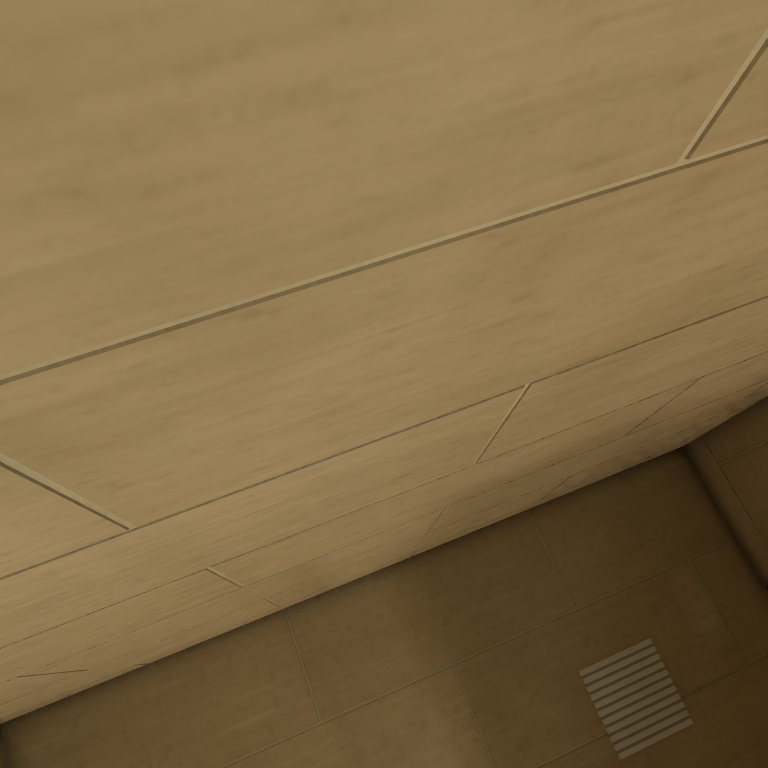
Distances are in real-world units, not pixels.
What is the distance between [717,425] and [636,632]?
412 mm

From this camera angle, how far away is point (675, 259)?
0.994 ft

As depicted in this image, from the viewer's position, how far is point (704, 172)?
0.232m

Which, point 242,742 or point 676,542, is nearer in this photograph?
point 242,742

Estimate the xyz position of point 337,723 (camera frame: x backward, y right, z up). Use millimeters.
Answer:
(-1107, -80, -584)

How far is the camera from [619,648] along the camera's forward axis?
1.174 m

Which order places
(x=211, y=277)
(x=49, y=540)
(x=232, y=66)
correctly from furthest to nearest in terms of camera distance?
1. (x=49, y=540)
2. (x=211, y=277)
3. (x=232, y=66)

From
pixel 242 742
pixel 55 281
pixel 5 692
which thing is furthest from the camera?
pixel 242 742

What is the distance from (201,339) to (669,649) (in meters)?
1.239

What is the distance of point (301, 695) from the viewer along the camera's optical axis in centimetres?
112.0

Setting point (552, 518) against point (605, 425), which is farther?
point (552, 518)

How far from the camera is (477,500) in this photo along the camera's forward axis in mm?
836

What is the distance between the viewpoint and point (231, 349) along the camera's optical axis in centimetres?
21.6

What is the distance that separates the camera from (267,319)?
0.680 ft

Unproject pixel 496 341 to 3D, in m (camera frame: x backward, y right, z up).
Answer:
(-0.310, 0.054, 0.020)

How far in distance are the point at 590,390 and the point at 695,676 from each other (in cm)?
94.0

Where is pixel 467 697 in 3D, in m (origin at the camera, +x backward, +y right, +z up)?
(-1.132, 0.147, -0.552)

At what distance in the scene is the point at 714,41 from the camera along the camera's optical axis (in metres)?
0.167

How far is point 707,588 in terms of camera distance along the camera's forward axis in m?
1.221

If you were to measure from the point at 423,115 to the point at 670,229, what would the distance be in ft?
0.530

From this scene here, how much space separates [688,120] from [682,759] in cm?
124.3

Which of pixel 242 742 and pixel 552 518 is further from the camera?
pixel 552 518

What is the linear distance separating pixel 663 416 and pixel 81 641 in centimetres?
69.7
